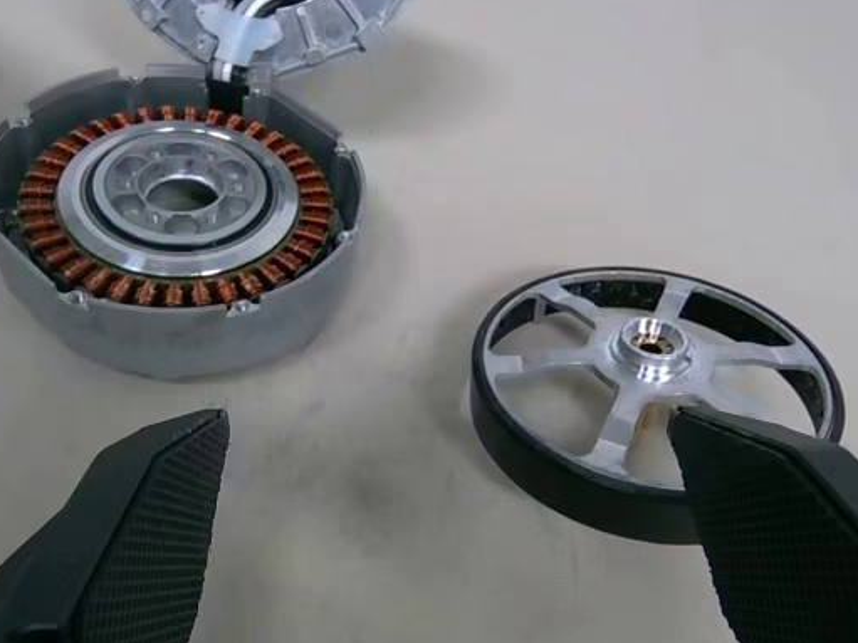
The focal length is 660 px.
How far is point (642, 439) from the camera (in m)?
0.163
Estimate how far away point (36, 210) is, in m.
0.159
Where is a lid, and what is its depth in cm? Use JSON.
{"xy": [266, 14], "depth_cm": 19.0}
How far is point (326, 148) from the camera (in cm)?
18.8
